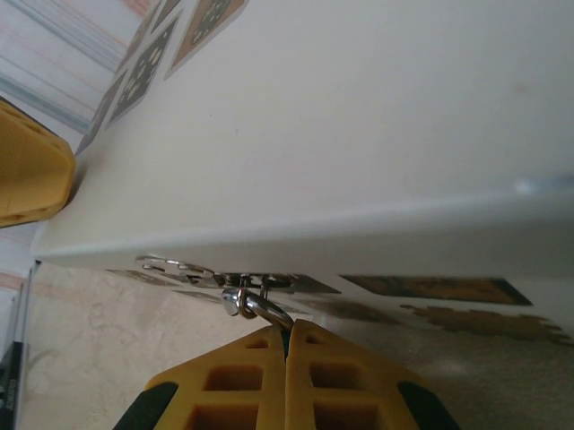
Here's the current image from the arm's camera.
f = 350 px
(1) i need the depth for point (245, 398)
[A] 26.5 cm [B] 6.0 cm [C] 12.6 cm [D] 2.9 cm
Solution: B
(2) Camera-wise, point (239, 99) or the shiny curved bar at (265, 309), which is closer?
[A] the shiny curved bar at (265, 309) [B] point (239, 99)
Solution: B
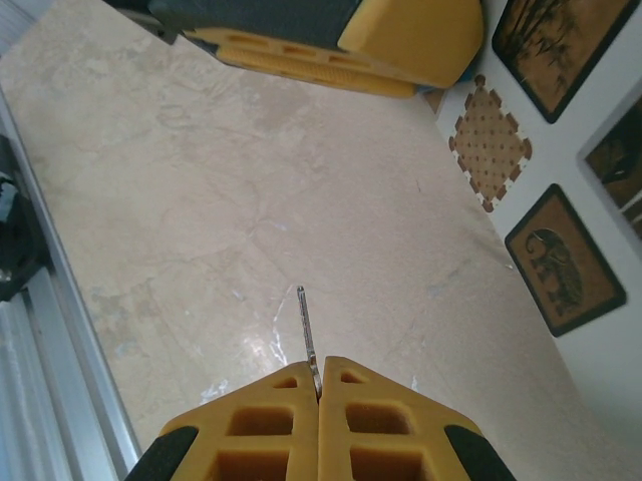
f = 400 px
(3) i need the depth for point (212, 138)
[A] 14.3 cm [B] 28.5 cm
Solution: B
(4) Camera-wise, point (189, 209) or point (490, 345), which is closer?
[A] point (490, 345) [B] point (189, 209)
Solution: A
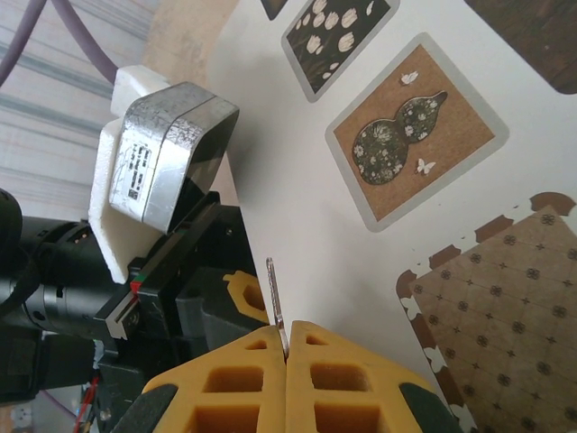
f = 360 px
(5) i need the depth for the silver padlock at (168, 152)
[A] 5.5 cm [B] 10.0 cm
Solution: B
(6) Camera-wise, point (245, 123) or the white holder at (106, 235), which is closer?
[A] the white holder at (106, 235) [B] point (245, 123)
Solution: A
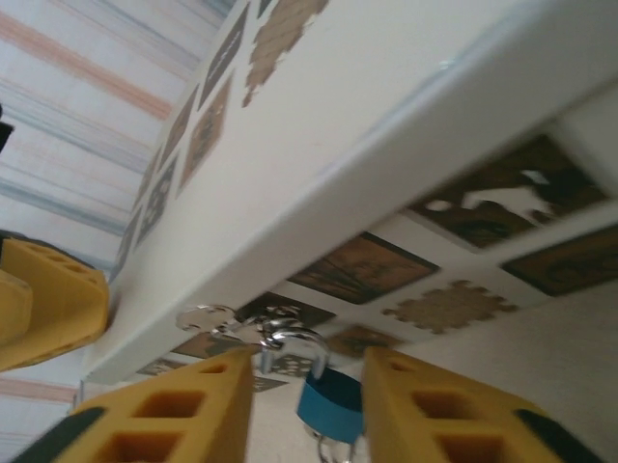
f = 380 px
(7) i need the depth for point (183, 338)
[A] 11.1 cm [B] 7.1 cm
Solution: A
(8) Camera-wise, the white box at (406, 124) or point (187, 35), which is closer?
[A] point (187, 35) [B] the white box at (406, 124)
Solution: B
